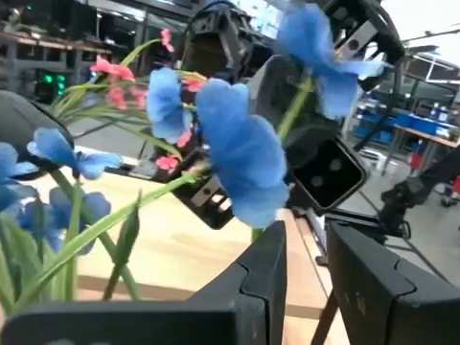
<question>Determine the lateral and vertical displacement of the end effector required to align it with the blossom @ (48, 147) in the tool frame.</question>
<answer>left: 10.3 cm, up: 2.4 cm</answer>
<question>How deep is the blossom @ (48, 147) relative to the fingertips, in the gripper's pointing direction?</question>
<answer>about 2.5 cm</answer>
